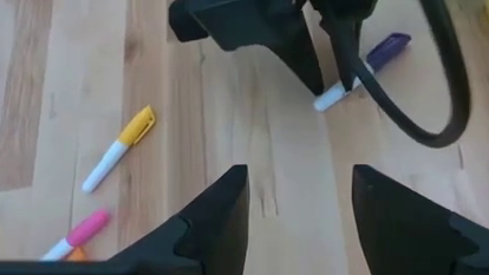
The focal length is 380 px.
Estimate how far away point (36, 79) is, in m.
0.376
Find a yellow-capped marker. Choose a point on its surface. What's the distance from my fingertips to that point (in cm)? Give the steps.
Where the fingertips would meet: pixel (300, 177), depth ≈ 10.9 cm
Yellow-capped marker: pixel (139, 125), depth ≈ 32.0 cm
Forward = object depth − fingertip depth = 32.0 − 10.9 = 21.1 cm
Right of the fingertips ≈ -11.3 cm
Down from the fingertips ≈ -0.7 cm
Straight-line distance = √(forward² + right² + down²) = √(21.1² + (-11.3)² + (-0.7)²) = 23.9 cm
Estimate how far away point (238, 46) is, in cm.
22.1
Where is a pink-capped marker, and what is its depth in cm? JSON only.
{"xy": [90, 227], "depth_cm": 29.9}
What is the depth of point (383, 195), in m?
0.083
